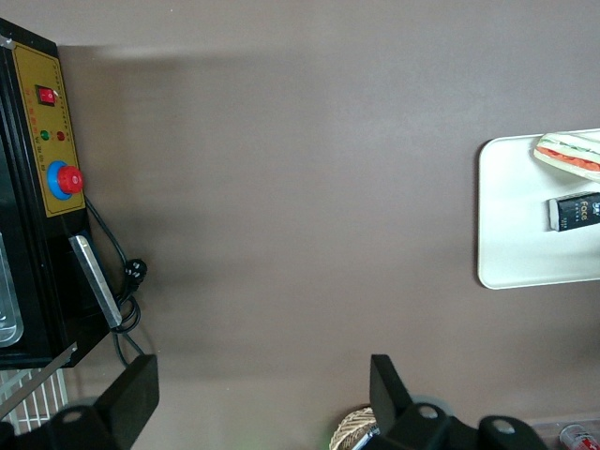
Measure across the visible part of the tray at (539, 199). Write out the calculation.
True size ≈ 25.6 cm
Edges: (539, 135), (539, 284)
Size in pixels = 284 − 135 = 149 px
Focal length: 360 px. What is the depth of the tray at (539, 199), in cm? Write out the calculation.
Distance from the camera = focal length × true size ÷ size in pixels = 360 × 25.6 ÷ 149 = 61.9 cm
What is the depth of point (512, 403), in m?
0.686
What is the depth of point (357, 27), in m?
0.549
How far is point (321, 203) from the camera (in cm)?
60.3
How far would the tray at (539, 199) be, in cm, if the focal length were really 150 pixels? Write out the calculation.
Distance from the camera = focal length × true size ÷ size in pixels = 150 × 25.6 ÷ 149 = 25.8 cm
